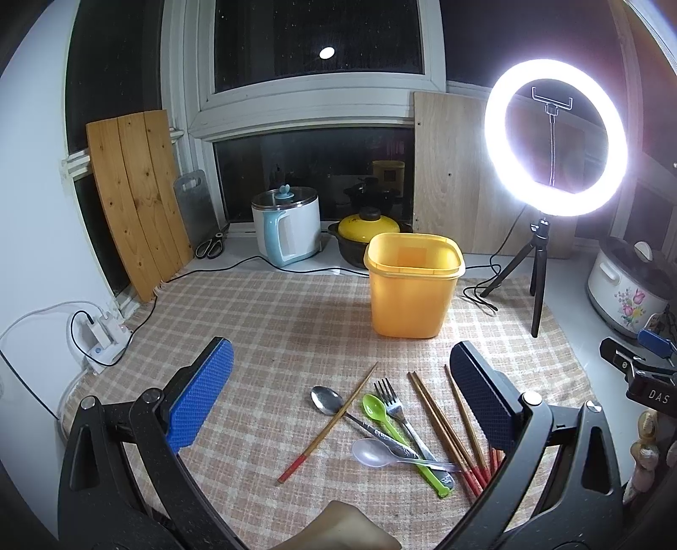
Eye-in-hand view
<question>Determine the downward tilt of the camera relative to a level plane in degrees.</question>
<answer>33°</answer>
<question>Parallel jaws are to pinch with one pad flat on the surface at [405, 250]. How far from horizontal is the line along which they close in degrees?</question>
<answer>6°</answer>
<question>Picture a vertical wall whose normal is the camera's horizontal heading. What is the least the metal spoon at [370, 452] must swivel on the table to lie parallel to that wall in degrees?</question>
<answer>25°</answer>
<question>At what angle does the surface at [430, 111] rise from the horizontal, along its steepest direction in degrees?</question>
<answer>83°</answer>
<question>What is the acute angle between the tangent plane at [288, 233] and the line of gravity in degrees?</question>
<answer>0°</answer>
